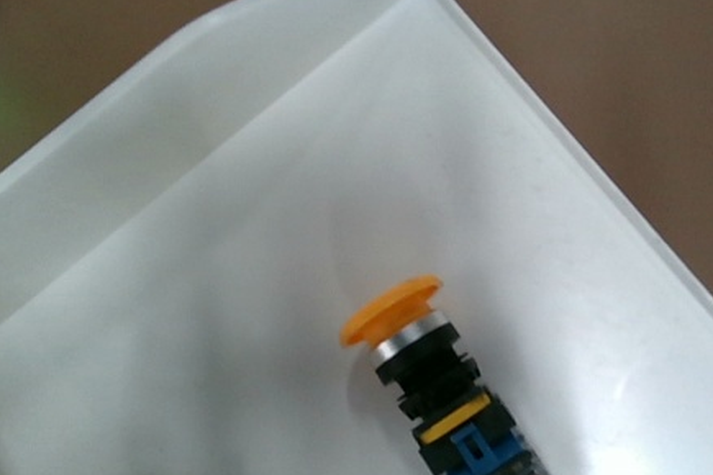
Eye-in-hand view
Q1. How much jaw opening does the orange cap require? In cm, please.
A1. 1.2 cm

Q2. Along its longest axis, how long is the orange cap? In cm, please.
A2. 3.6 cm

Q3. What depth does the camera see the orange cap at? In cm, please.
A3. 18.7 cm

